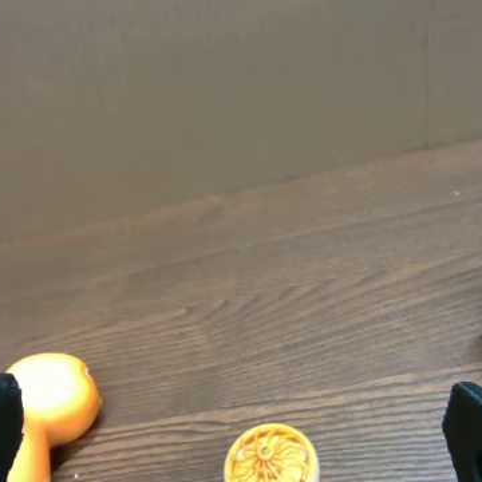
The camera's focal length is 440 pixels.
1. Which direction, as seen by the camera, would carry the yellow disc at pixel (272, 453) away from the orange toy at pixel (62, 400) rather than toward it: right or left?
right
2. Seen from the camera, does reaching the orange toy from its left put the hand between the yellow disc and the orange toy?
no
